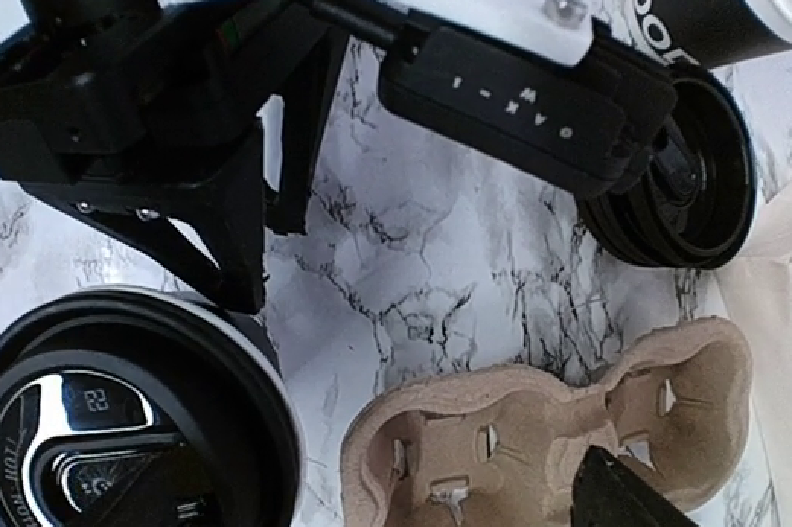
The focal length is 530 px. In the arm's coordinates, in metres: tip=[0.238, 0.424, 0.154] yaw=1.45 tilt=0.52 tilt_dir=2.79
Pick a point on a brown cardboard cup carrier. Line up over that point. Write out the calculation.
Brown cardboard cup carrier: pixel (462, 462)
Going straight down, the gripper lands at: (331, 353)
Gap right in the picture ≈ 0.063 m
Gap up in the picture ≈ -0.059 m
Picture right, in the arm's axes = (cos(yaw), sin(yaw)) = (cos(1.45), sin(1.45)) = (0.121, 0.993)
Picture up, in the arm's axes = (-sin(yaw), cos(yaw)) = (-0.993, 0.121)
Move = gap right · picture right + gap up · picture up = 0.063 · (0.121, 0.993) + (-0.059) · (-0.993, 0.121) = (0.066, 0.055) m
Goal = tip + move = (0.238, 0.424) + (0.066, 0.055) = (0.304, 0.479) m
Length of the move = √(0.066² + 0.055²) = 0.086 m
Lined up to begin with (within 0.02 m)? 0.086 ≥ 0.02, so no
